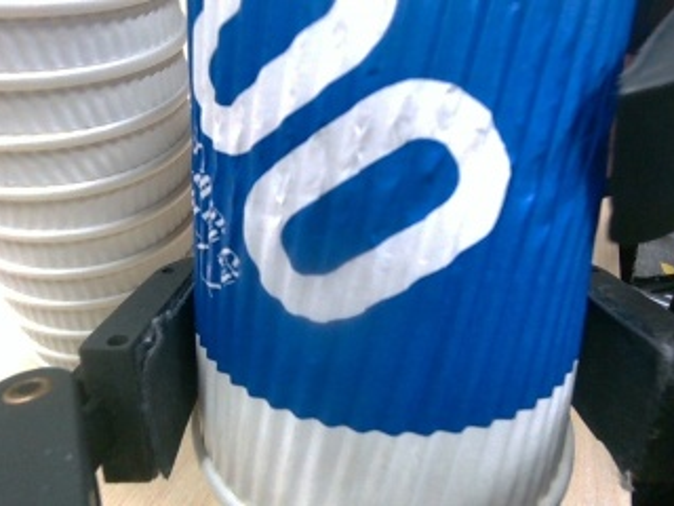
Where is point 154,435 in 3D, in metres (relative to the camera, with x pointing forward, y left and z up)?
(0.066, 0.027, -0.027)

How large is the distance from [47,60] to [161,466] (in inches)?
3.45

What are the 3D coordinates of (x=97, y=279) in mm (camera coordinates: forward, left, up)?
(142, 75, -8)

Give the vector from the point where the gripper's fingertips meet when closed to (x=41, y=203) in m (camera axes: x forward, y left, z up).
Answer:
(0.006, 0.086, 0.021)

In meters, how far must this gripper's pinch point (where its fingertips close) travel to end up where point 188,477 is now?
0.103

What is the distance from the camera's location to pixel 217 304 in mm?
62

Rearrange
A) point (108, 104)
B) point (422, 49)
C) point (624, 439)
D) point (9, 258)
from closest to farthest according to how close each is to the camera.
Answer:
point (422, 49) < point (624, 439) < point (108, 104) < point (9, 258)

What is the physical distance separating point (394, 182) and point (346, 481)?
4.0 centimetres

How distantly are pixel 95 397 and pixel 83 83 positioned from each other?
0.076 meters

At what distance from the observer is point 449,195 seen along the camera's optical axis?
50 mm

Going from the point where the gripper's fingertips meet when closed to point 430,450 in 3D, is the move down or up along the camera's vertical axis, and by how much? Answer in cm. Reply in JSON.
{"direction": "down", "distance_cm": 1.8}

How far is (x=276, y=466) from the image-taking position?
0.206 feet

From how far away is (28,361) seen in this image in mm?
181

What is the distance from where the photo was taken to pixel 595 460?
0.604ft

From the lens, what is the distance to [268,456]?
0.063 m

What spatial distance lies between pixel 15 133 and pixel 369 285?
10.0cm

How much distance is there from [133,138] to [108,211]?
0.023m

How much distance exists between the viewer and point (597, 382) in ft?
0.243

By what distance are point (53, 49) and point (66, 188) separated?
0.035 meters

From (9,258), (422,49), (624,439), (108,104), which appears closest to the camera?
(422,49)

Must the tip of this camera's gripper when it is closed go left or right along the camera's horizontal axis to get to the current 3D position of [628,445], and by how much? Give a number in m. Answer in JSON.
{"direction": "right", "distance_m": 0.035}

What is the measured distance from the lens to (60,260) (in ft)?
0.437

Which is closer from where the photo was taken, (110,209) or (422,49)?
(422,49)

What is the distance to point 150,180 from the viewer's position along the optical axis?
134mm

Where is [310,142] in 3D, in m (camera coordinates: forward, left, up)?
(0.050, 0.003, 0.012)

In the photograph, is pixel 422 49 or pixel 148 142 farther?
pixel 148 142

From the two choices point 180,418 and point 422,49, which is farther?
point 180,418
